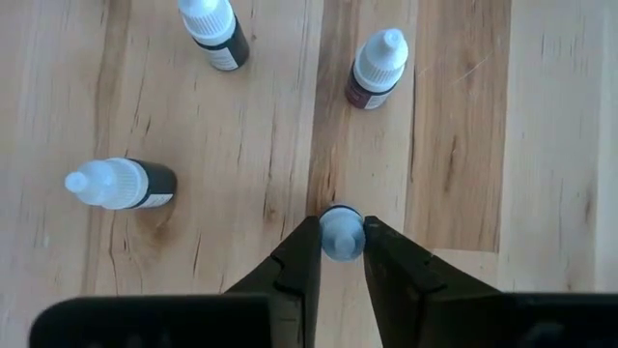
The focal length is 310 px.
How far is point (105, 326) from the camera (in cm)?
3.6
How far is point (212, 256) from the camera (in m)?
0.136
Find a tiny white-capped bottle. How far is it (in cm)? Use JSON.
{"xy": [342, 230], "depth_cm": 10.3}
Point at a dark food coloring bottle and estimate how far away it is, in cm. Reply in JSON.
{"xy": [209, 17], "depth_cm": 10.3}
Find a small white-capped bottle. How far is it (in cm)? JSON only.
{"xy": [112, 183], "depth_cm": 9.7}
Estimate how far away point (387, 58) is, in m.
0.099
